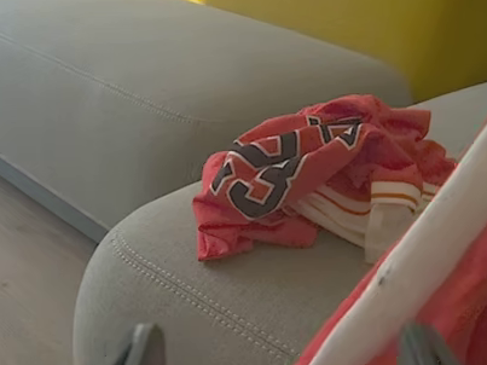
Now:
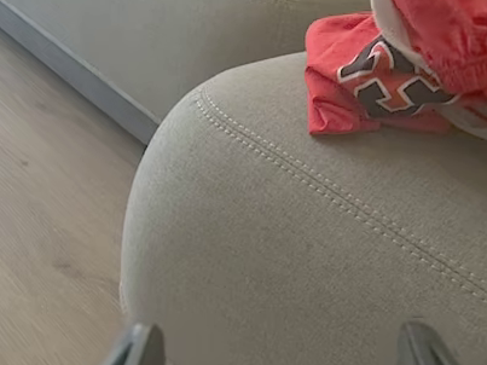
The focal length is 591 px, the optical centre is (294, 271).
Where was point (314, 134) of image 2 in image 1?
[202, 261]
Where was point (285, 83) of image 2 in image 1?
[181, 217]
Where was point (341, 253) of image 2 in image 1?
[224, 361]
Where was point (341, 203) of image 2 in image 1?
[221, 319]
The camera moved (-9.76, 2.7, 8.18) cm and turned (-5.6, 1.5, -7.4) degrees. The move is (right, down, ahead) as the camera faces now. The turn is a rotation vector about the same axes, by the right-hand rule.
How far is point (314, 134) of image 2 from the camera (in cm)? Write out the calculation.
Match in image 1: (202, 261)
Lens distortion: small
Without the rotation = (202, 261) rotated by (5.6, -1.5, 7.4) degrees = (191, 190)
Shift in x = 191 - 314 = -123 px
Pixels from centre = 191 - 294 = -103 px
Depth = (focal length × move right - pixels from centre × move ahead) / shift = (591 × (-9.76) - (-103) × 8.18) / (-123) = (-5768.16 - (-842.54)) / (-123) = -4925.62 / (-123) = 40.0 cm
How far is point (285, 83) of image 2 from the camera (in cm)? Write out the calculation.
Match in image 1: (181, 217)
Lens distortion: small
Without the rotation = (181, 217) rotated by (5.6, -1.5, 7.4) degrees = (175, 142)
Shift in x = 175 - 285 = -110 px
Pixels from centre = 175 - 294 = -119 px
Depth = (focal length × move right - pixels from centre × move ahead) / shift = (591 × (-9.76) - (-119) × 8.18) / (-110) = (-5768.16 - (-973.42)) / (-110) = -4794.74 / (-110) = 43.6 cm
